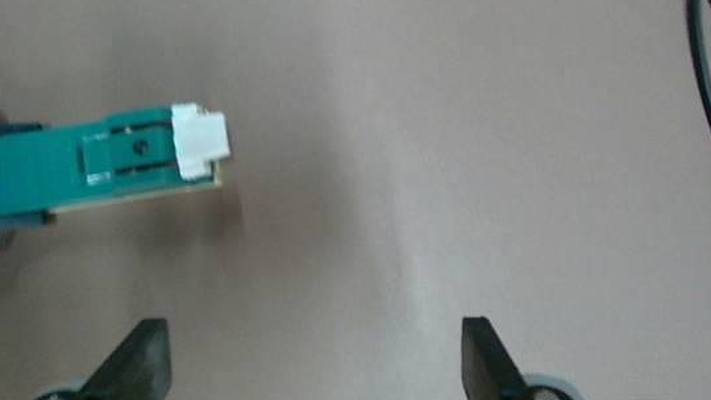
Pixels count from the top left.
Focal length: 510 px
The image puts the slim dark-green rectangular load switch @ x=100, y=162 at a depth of 276 mm.
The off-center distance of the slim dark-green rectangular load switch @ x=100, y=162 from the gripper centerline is 122 mm left.
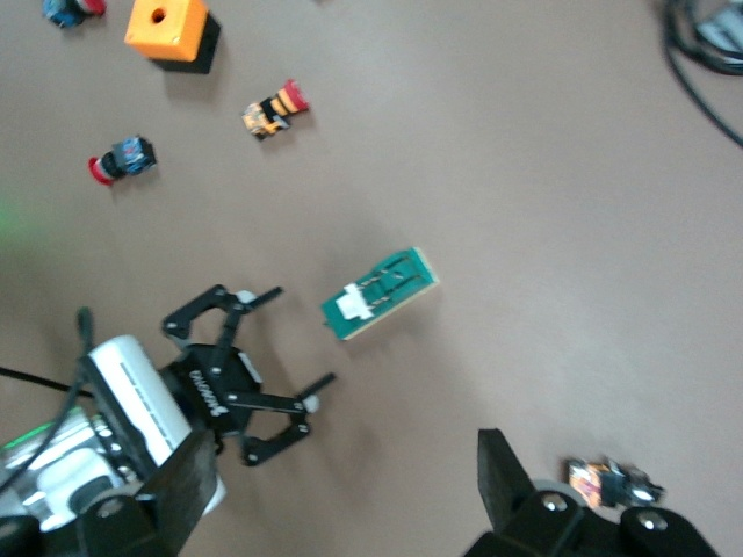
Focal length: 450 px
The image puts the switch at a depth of 459 mm.
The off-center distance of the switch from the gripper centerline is 21 mm right.
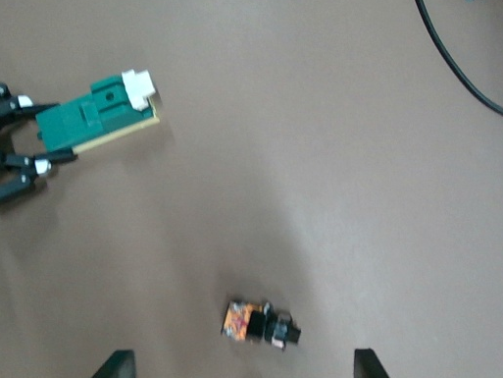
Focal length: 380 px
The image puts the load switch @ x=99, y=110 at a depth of 379 mm.
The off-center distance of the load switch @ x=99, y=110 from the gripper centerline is 157 mm left.
